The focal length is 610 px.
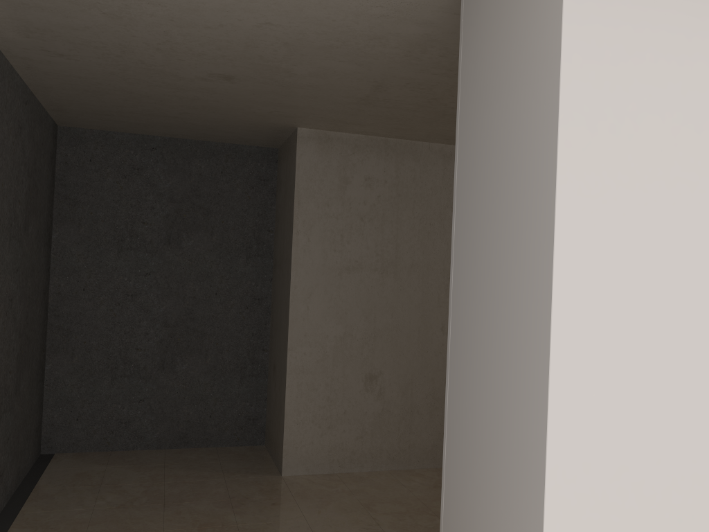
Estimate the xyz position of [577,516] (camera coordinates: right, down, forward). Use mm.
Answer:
(578, 650, 1595)

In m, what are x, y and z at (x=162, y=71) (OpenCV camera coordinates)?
(-1.03, -1.05, 3.30)

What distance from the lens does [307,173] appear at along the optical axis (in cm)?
444

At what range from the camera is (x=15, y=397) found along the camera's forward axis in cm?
376

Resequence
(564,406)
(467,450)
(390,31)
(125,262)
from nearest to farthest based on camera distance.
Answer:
(564,406), (467,450), (390,31), (125,262)

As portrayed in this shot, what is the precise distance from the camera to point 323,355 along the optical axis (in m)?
4.47

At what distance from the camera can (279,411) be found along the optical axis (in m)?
4.58

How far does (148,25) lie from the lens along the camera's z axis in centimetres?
269

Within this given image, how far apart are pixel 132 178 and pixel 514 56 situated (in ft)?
12.3

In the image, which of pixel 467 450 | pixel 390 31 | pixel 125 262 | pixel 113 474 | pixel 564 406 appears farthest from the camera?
pixel 125 262

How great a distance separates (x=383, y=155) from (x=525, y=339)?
10.2 feet

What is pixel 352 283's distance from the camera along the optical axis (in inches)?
179

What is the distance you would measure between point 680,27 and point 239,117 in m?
3.05

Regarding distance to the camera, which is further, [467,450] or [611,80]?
[467,450]

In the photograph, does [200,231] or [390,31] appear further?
[200,231]

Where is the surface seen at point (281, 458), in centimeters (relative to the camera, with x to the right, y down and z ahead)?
(-53, 139, 442)

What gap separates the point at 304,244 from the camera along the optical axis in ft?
14.5

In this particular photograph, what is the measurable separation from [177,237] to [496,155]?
3.59 m

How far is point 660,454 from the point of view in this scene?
65.9 inches

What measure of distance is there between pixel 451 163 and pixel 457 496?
3187 millimetres

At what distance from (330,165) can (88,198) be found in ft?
6.27

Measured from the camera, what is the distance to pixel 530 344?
1659 millimetres

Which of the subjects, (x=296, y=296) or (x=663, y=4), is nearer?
(x=663, y=4)
